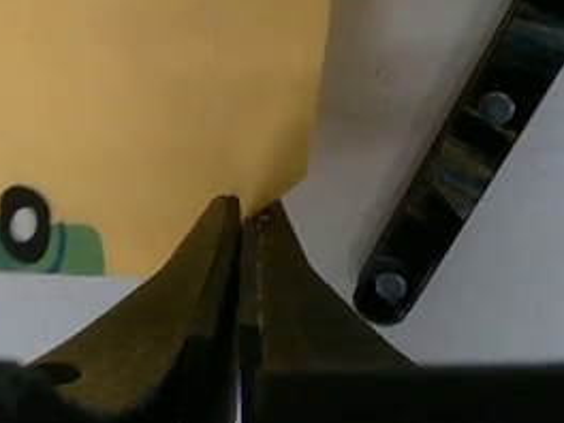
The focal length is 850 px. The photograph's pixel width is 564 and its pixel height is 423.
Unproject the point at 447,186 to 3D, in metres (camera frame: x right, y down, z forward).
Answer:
(0.031, -0.005, 0.160)

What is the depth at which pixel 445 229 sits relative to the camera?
0.166m

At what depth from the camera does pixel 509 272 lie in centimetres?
17.5

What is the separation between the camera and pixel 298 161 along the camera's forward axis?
0.170 metres

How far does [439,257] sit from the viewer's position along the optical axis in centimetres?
17.2

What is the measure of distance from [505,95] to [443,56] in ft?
0.047

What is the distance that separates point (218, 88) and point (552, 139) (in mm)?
65

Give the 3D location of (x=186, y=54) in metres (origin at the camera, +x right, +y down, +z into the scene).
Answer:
(-0.019, -0.031, 0.166)

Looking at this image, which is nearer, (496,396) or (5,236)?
(496,396)

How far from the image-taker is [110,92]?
176mm

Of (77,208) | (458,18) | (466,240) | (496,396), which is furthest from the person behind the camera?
(77,208)

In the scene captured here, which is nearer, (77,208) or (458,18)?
(458,18)

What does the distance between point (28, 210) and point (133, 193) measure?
30 mm

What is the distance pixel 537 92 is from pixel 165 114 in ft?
0.244

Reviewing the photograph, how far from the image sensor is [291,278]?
4.12 inches

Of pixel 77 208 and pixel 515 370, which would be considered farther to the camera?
pixel 77 208

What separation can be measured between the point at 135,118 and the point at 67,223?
36 millimetres

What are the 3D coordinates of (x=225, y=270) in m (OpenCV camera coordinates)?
(-0.007, 0.007, 0.110)

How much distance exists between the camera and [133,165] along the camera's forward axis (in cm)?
18.3

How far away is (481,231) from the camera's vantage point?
17.2 centimetres

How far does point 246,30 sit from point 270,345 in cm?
8.9

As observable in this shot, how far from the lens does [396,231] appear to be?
0.562ft

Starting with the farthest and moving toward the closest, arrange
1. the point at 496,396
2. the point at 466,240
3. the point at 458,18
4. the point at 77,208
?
1. the point at 77,208
2. the point at 466,240
3. the point at 458,18
4. the point at 496,396
